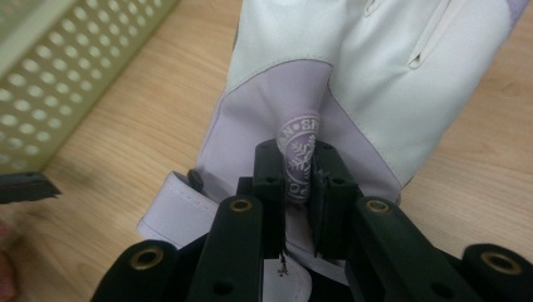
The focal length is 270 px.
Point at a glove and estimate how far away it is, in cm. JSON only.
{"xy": [356, 72], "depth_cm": 10.4}
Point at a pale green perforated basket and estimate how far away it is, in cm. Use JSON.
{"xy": [71, 40], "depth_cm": 23.4}
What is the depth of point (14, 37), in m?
0.21
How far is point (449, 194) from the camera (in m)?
0.19
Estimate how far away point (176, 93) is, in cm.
26.8
